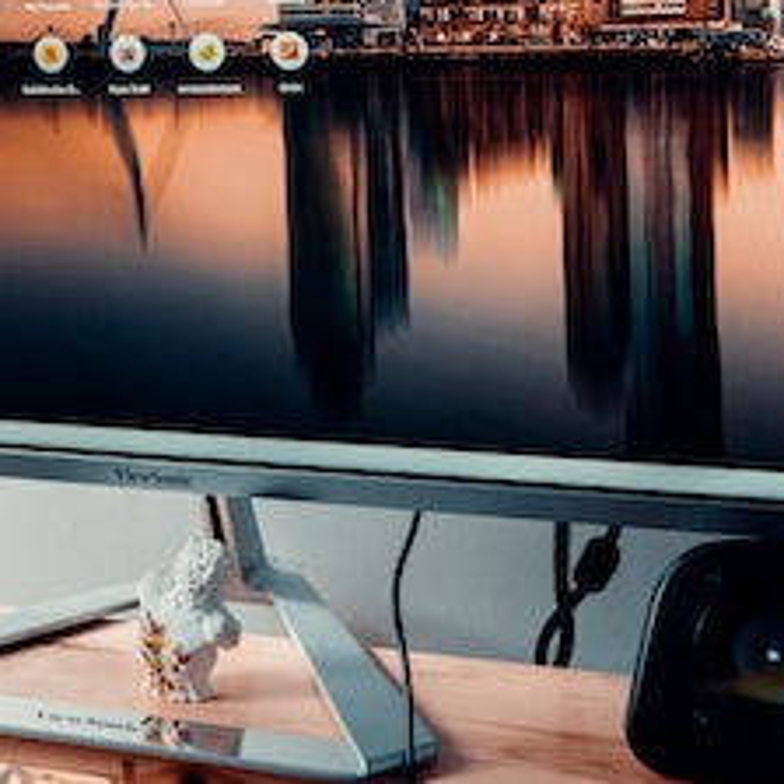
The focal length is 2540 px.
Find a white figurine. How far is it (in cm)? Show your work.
Pixel: (187, 621)
Opposite edges: (173, 698), (201, 537)
Size in pixels = √((201 - 173)² + (698 - 537)²) = 163 px
Physical size ≈ 7.3 cm
Depth = focal length · physical size / size in pixels = 2540 · 7.3 / 163 = 113.8 cm
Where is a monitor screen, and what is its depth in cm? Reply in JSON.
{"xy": [278, 15], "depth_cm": 113.9}
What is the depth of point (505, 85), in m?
1.104
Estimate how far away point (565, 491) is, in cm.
110.2
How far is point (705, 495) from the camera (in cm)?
108.1
